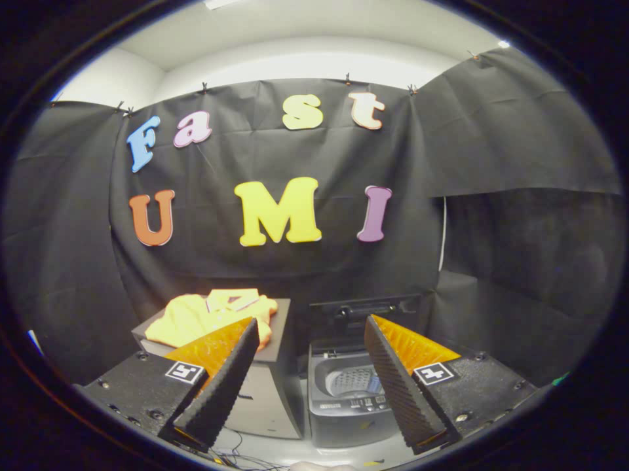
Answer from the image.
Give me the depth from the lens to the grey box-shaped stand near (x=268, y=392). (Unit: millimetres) Approximately 347 millimetres.
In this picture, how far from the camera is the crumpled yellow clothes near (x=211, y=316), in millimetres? Approximately 460 millimetres.
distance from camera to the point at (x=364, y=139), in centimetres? Approximately 90.5 centimetres.
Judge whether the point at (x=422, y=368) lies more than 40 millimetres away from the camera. Yes.
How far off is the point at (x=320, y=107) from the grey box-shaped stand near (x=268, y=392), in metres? Approximately 1.276 metres.
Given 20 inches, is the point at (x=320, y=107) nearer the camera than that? No.
